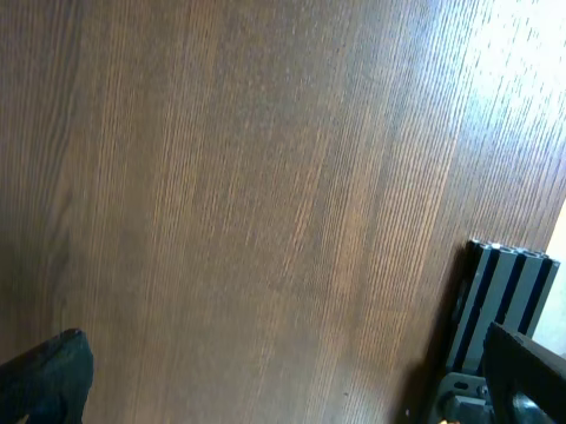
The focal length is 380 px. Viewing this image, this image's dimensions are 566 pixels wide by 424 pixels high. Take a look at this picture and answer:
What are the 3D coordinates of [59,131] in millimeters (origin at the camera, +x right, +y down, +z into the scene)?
(-176, -63, 294)

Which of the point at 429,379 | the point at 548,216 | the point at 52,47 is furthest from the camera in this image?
the point at 429,379

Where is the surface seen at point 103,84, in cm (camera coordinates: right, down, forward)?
(-13.7, -9.7, 28.6)

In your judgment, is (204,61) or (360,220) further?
(360,220)

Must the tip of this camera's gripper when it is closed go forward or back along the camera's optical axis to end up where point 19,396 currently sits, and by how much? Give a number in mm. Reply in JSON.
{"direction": "back", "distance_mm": 25}

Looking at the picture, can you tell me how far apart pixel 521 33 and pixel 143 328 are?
1.230 feet

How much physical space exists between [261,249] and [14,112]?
0.22 metres

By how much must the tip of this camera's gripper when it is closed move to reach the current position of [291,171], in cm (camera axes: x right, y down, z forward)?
(1.0, -6.6, 20.3)

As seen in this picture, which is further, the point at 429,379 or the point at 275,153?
the point at 429,379

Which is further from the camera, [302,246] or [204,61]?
[302,246]

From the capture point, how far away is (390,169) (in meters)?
0.30

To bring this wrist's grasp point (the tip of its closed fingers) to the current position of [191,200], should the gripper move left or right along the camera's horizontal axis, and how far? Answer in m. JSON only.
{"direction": "left", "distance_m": 0.070}

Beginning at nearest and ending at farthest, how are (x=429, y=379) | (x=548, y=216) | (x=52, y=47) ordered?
(x=52, y=47)
(x=548, y=216)
(x=429, y=379)

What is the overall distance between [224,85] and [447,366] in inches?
11.13

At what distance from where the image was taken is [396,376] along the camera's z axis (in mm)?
335

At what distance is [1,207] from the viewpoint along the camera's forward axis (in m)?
0.31

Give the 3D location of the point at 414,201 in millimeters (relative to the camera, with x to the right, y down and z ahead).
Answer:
(102, -8, 301)

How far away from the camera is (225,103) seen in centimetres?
28.7

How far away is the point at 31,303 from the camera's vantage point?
0.33 metres

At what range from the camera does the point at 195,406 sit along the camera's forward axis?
0.35 m

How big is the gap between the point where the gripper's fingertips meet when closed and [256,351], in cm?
25.4

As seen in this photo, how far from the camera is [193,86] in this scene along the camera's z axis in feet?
0.94

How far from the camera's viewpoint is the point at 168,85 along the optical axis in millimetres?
285

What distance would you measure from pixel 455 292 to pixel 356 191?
0.391 ft

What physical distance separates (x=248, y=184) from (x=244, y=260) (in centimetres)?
6.4

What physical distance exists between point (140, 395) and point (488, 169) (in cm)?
35.4

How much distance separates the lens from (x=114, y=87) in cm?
28.6
